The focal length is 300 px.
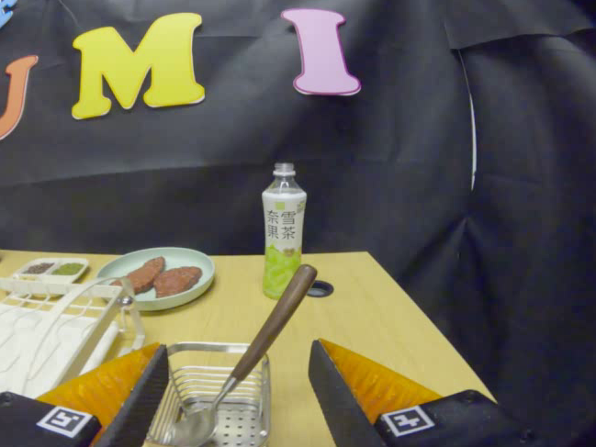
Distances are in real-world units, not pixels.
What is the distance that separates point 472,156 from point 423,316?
22.97 inches

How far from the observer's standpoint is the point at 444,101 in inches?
26.28

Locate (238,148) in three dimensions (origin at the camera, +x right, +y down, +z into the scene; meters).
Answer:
(-0.127, -0.193, 0.629)

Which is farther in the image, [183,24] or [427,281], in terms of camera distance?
[427,281]

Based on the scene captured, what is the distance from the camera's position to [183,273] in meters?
0.453

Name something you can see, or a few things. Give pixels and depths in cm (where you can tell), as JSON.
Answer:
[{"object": "spoon", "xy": [247, 363], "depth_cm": 16.1}, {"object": "wooden table", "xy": [362, 326], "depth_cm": 36.5}, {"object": "bottle", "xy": [283, 230], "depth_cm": 39.4}, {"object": "light green dish", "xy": [160, 276], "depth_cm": 44.0}, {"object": "small divided tray", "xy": [51, 268], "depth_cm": 43.3}, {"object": "basket", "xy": [213, 414]}]

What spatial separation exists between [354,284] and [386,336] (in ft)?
0.513

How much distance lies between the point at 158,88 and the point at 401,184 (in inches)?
25.32

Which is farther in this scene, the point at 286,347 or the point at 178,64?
the point at 178,64

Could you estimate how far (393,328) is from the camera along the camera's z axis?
358 millimetres

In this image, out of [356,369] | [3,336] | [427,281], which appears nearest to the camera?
[356,369]

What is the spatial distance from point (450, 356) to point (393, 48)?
31.05 inches

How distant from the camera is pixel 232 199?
0.658 meters

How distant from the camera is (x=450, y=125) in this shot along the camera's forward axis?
2.245 feet

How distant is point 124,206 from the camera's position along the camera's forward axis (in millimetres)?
608

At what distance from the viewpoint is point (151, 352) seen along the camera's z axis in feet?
0.399

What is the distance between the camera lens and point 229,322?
361 millimetres

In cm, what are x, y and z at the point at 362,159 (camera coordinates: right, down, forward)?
(15.9, -17.5, 68.8)
